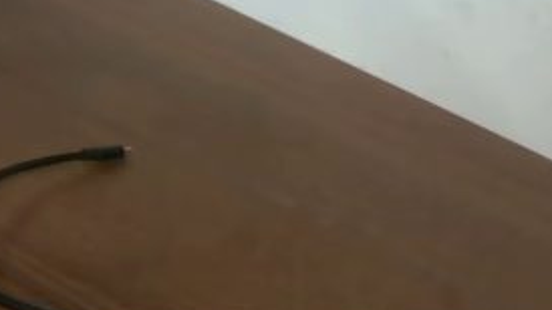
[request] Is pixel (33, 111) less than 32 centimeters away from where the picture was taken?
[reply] no
